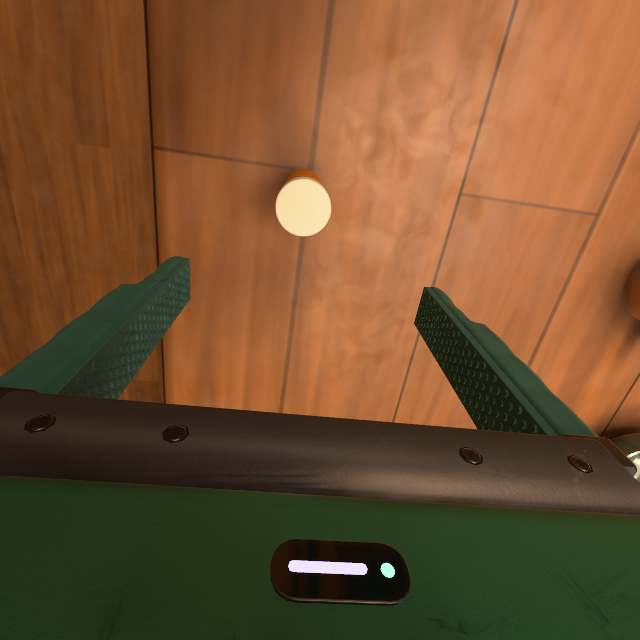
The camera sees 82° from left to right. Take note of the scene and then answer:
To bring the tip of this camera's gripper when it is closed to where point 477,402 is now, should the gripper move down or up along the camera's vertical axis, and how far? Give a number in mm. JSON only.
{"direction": "down", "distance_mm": 47}

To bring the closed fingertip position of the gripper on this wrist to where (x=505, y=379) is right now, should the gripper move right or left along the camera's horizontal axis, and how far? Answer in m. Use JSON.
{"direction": "right", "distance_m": 0.071}

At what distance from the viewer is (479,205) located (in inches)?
12.71

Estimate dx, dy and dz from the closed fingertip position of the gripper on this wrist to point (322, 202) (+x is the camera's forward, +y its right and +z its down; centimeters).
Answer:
(1.4, 0.8, -5.5)

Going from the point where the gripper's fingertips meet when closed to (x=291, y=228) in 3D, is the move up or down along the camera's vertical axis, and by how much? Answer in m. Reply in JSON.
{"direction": "up", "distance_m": 0.041}

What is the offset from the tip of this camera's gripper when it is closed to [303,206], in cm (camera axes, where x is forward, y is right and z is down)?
(1.4, -0.3, -5.3)

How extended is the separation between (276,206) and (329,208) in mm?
32

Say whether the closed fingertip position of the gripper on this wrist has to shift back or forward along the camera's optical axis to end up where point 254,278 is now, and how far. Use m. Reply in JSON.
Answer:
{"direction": "forward", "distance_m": 0.137}

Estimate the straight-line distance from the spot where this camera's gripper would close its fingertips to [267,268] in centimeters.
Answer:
14.3

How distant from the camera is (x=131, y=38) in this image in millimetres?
886

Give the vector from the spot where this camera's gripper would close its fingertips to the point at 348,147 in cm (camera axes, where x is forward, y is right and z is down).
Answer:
(9.1, 3.0, -12.4)

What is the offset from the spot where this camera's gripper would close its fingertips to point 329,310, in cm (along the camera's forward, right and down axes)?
(15.4, 1.6, 0.6)

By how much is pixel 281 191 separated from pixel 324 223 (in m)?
0.032

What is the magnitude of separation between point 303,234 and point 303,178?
0.107 ft

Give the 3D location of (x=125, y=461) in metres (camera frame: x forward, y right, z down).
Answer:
(0.062, -0.033, 0.024)

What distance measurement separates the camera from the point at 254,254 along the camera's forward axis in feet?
1.098

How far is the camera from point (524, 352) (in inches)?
15.42

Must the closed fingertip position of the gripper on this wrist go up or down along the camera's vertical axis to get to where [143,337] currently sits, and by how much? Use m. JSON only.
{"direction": "down", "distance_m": 0.022}

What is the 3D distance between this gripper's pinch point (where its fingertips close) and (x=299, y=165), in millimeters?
147

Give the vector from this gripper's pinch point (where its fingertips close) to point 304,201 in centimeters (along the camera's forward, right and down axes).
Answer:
(1.3, -0.2, -5.5)
